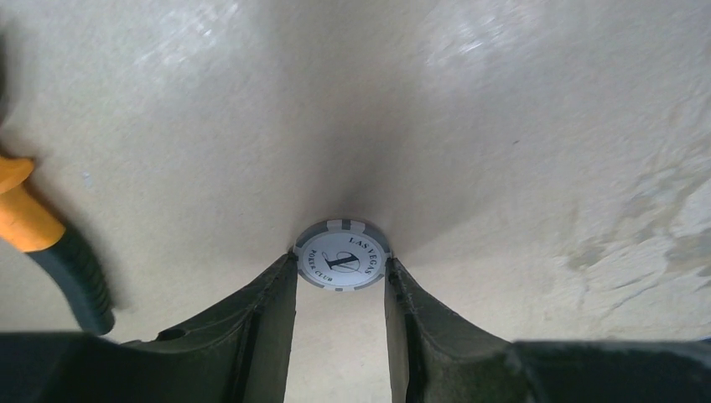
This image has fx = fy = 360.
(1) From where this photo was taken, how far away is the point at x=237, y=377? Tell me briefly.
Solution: Roughly 2.8 inches.
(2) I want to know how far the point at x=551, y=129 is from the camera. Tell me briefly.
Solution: Around 4.4 inches.
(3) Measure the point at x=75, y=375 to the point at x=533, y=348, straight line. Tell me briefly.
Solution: approx 1.7 inches
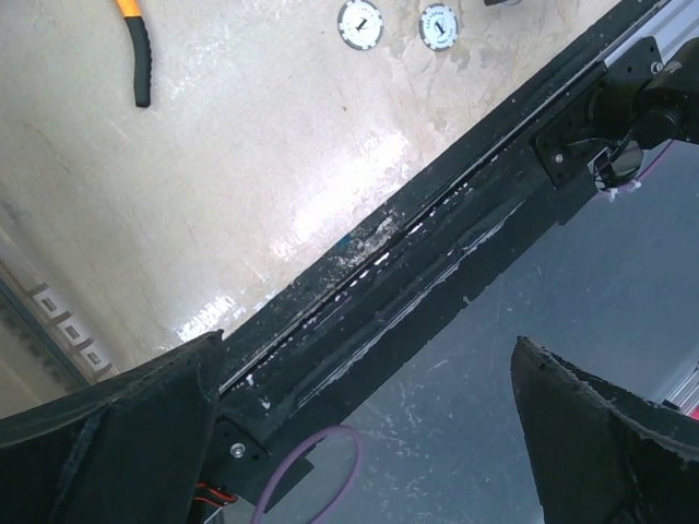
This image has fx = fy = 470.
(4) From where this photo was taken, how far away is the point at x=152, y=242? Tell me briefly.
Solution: Roughly 15.4 inches.
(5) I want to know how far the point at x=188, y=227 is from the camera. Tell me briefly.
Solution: Around 15.7 inches.
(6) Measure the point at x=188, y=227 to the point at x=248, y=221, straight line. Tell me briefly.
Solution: approx 1.9 inches
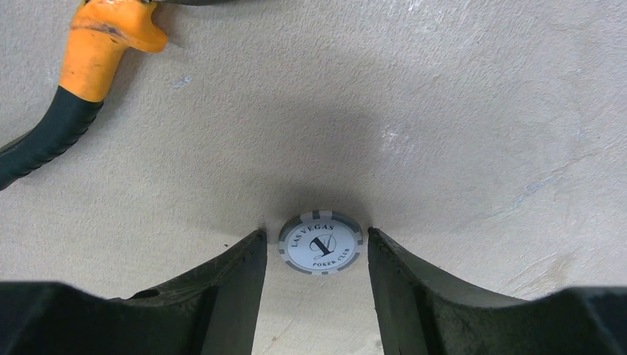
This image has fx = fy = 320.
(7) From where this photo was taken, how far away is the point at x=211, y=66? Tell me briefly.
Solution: Roughly 4.2 inches.
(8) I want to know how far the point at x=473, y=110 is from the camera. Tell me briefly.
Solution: Around 4.7 inches.
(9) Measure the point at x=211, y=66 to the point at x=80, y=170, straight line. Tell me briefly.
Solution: approx 2.8 inches
